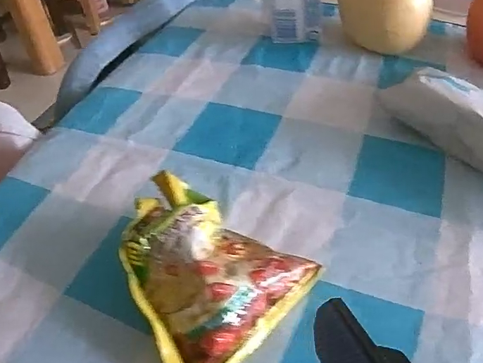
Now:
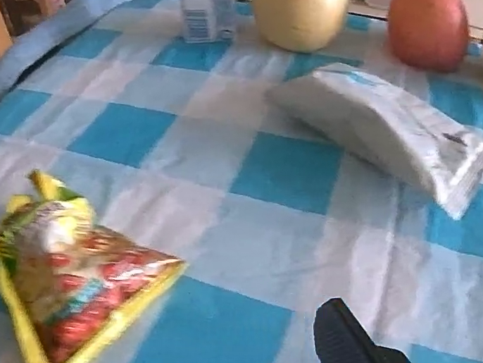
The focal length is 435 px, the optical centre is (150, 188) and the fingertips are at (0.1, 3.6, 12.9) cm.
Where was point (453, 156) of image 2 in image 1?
out of view
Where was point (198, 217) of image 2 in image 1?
[324, 220]
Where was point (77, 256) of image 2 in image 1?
[221, 263]
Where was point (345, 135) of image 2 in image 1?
[449, 139]
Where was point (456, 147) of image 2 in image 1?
out of view
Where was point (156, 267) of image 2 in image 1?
[299, 272]
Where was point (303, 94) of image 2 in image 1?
[409, 98]
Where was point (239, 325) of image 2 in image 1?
[377, 327]
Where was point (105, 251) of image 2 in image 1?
[246, 257]
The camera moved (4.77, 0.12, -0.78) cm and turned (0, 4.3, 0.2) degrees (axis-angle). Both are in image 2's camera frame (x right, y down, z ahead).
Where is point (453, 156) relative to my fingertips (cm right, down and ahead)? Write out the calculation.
Match in image 1: out of view, so can't triangulate
Estimated depth ≈ 20.2 cm
Right of the camera ≈ 17.2 cm
Down from the camera ≈ -1.8 cm
From the fingertips = (right, down, depth) − fingertips = (17.2, -1.8, 20.2) − (0.1, 3.6, 12.9) = (17.1, -5.4, 7.3) cm
Would the fingertips close on that exact spot? no
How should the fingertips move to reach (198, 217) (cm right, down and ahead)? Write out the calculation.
Match in image 1: (324, 220)
Lens distortion: too large to triangulate
Estimated depth ≈ 22.4 cm
Right of the camera = (x − centre x) × depth ÷ focal length = (198 − 150) × 22.4 ÷ 435 = 2.5 cm
Down from the camera = (y − centre y) × depth ÷ focal length = (217 − 188) × 22.4 ÷ 435 = 1.5 cm
From the fingertips = (right, down, depth) − fingertips = (2.5, 1.5, 22.4) − (0.1, 3.6, 12.9) = (2.4, -2.1, 9.5) cm
Would the fingertips close on that exact spot? no
